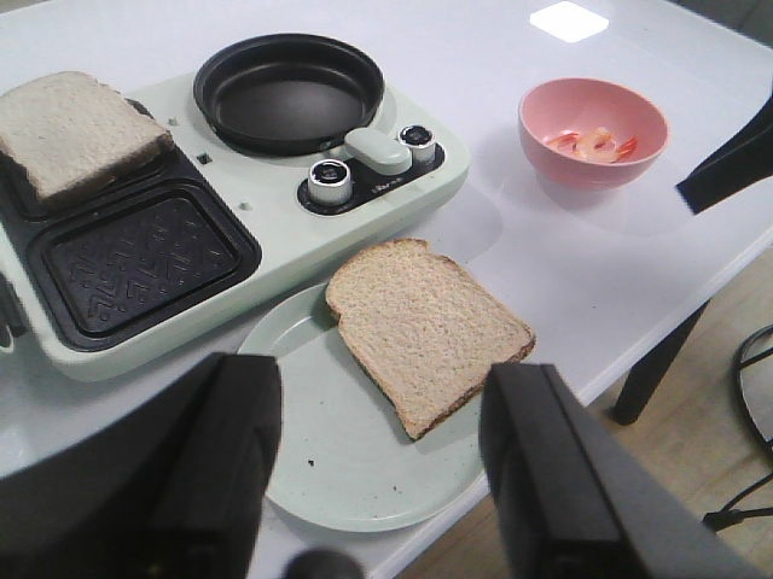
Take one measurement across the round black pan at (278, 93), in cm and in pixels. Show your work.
Real size ≈ 16.1 cm
Opposite edges: (195, 94), (382, 94)
Size in the image = 382 - 195 = 187 px
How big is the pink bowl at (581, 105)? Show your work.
Real size ≈ 13.3 cm
Opposite edges: (519, 134), (667, 134)
Size in the image = 667 - 519 = 148 px
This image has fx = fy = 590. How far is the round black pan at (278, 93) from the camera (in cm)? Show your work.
Distance from the camera = focal length × real size / size in the image = 590 × 16.1 / 187 = 50.8 cm
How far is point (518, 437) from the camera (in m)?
0.09
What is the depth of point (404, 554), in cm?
34.9
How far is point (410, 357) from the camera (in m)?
0.41
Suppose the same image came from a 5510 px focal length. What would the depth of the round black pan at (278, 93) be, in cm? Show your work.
Distance from the camera = focal length × real size / size in the image = 5510 × 16.1 / 187 = 474.4 cm
